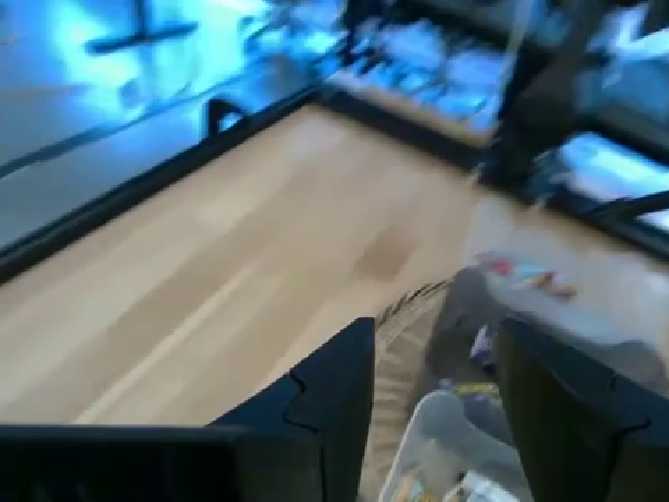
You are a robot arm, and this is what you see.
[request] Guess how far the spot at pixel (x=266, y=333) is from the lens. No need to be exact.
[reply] around 0.43 m
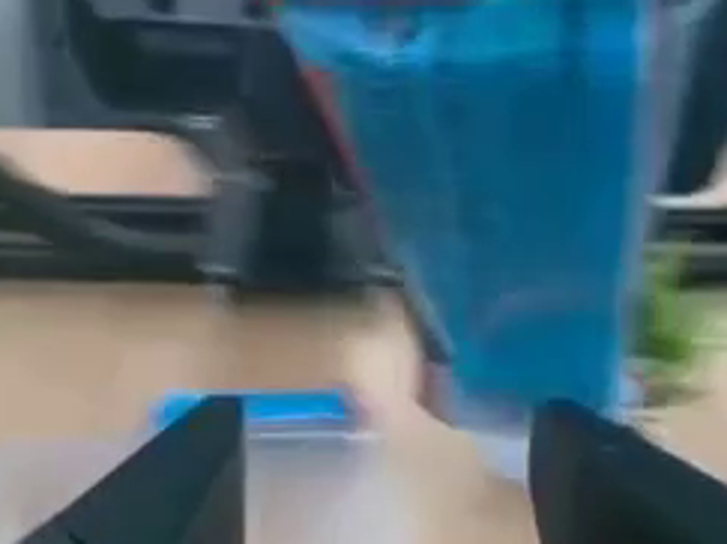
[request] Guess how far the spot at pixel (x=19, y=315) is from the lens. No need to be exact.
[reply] around 0.61 m
